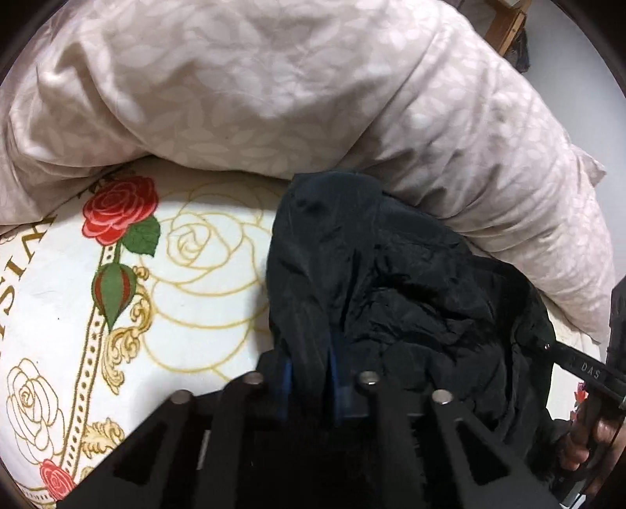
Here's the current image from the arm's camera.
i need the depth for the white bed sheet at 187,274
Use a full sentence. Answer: From where the picture was taken, the white bed sheet at 187,274 is about 0.164m away.
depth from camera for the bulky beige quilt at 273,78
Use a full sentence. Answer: The bulky beige quilt at 273,78 is at a depth of 0.118m.
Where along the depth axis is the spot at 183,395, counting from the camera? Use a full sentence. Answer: Relative to the camera, the spot at 183,395 sits at a depth of 0.067m.
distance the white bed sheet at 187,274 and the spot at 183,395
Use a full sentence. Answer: The segment joining the white bed sheet at 187,274 and the spot at 183,395 has a length of 0.115m.
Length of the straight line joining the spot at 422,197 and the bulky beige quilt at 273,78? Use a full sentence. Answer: The segment joining the spot at 422,197 and the bulky beige quilt at 273,78 has a length of 0.181m.
